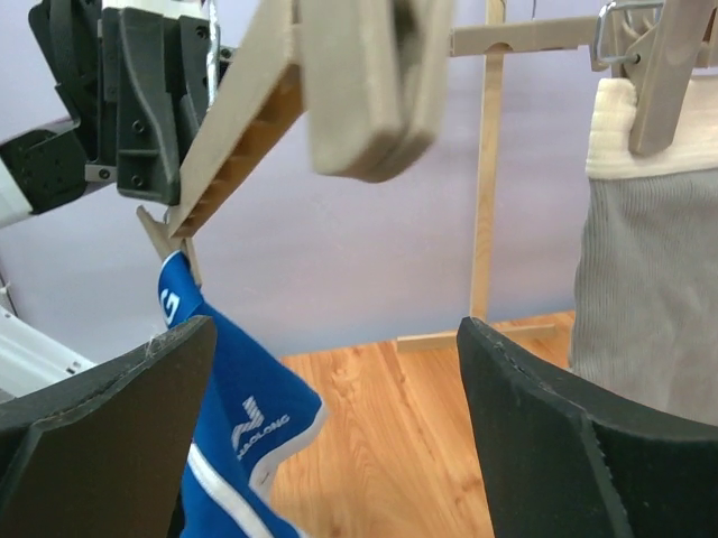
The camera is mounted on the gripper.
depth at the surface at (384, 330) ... 34.7 inches
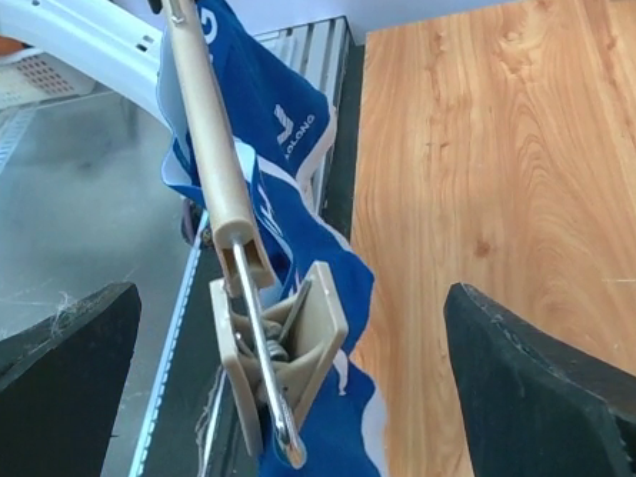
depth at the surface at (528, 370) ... 3.7 inches
